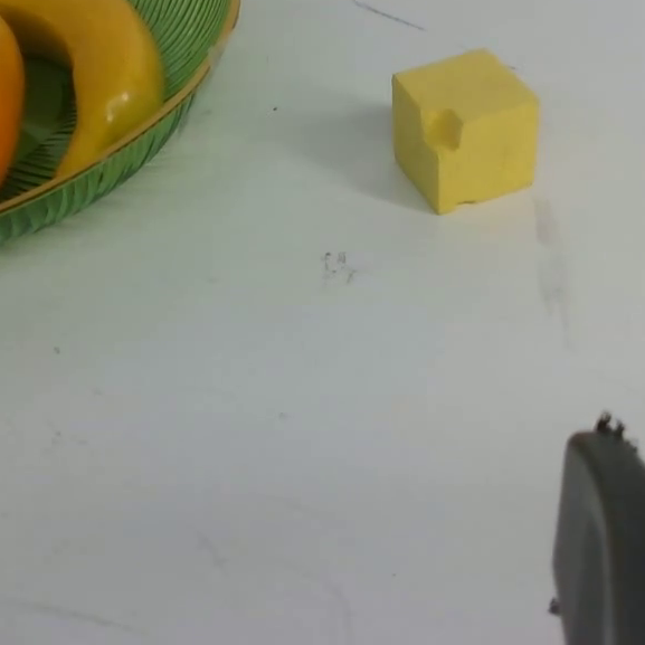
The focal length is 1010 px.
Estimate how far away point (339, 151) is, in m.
0.35
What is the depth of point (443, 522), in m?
0.24
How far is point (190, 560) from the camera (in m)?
0.24
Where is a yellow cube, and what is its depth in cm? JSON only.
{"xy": [465, 130], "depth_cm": 30.7}
